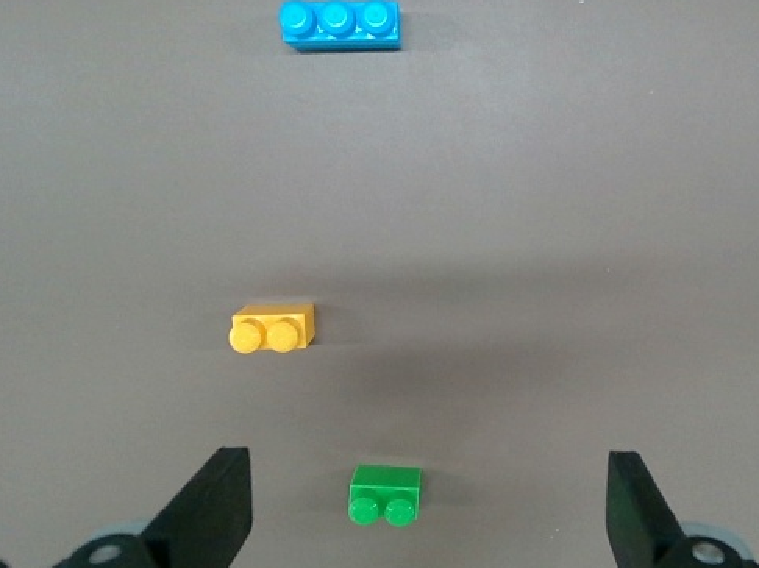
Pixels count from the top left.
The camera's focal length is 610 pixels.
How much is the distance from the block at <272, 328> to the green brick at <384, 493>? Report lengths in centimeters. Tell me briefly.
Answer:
About 18.6 cm, straight-line.
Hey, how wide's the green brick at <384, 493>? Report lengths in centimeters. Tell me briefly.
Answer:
About 6.5 cm, judging by the image.
